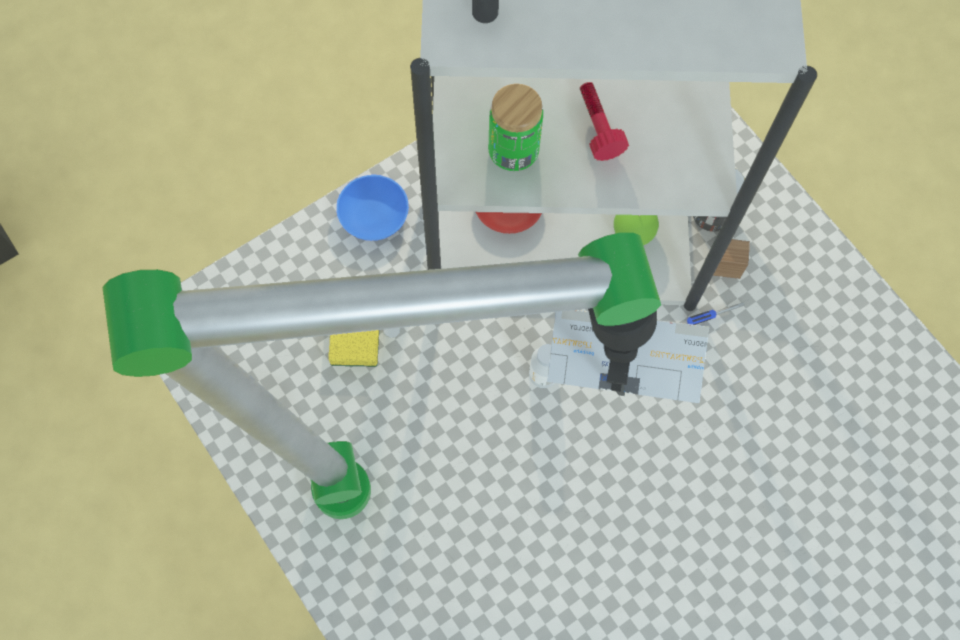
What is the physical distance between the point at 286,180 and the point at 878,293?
1.460m

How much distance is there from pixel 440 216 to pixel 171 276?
2.924ft

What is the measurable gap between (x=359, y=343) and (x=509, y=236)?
0.957ft

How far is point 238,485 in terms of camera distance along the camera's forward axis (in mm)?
1669

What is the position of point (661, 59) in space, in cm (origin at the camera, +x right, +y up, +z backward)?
(18.5, 26.6, -116.4)

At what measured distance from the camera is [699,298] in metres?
1.722

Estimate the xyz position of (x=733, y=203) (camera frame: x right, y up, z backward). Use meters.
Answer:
(0.320, 0.147, -1.440)

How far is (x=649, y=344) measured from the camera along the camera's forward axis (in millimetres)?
1327

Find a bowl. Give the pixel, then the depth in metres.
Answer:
(372,207), 1.822 metres

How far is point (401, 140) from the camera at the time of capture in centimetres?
275.8

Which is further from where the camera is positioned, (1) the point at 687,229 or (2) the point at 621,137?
(1) the point at 687,229

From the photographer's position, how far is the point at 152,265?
263.9 cm

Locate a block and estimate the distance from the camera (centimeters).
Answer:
[734, 260], 173.6 centimeters

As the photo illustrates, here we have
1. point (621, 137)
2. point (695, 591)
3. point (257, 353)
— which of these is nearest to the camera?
point (621, 137)

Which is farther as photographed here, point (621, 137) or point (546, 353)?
point (546, 353)

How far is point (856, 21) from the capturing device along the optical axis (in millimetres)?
2889

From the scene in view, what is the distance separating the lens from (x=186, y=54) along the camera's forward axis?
2836mm

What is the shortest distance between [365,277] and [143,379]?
66.24 inches

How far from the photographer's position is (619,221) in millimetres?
1746
